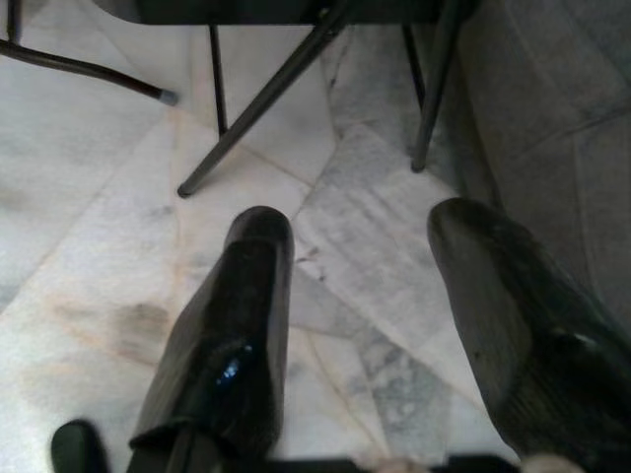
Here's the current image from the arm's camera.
In camera coordinates, point <91, 270> has a depth of 26.2 inches.
Between point <335, 414> and point <91, 270>, the distance is 18.5 inches.
The range from the camera to point <335, 414> is 25.2 inches.
